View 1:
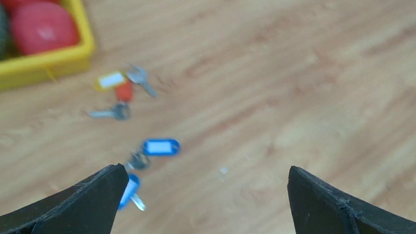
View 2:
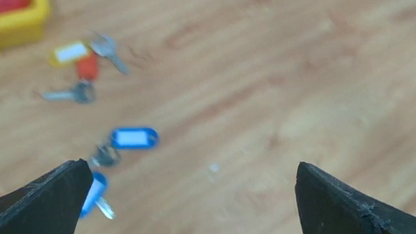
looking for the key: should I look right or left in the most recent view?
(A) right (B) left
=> B
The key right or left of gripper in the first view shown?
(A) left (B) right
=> A
